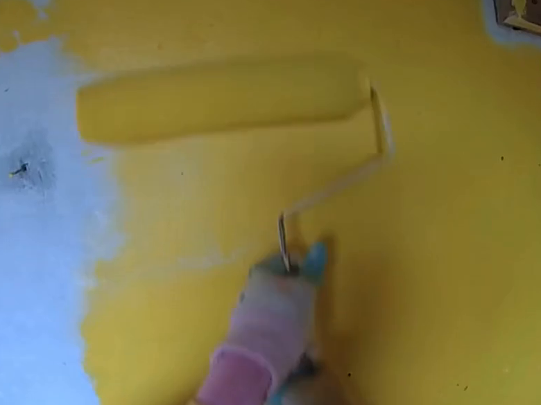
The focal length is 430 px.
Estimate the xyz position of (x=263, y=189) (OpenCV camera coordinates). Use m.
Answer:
(-0.007, -0.013, 0.397)

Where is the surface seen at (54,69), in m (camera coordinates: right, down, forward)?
(-0.194, -0.130, 0.346)

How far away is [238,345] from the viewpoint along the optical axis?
0.921ft

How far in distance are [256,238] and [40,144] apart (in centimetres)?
22.4

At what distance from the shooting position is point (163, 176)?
0.378 m

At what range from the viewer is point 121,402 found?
0.397 metres

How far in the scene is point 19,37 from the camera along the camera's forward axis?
329mm

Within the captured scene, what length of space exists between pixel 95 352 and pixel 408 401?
36.3cm

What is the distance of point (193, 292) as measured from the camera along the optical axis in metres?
0.399

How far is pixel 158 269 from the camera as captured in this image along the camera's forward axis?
388 mm

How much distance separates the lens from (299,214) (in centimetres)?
40.6

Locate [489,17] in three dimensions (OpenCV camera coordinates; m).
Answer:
(0.253, -0.215, 0.407)

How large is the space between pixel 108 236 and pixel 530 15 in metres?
0.501

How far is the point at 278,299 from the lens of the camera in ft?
0.949

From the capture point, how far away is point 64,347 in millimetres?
381
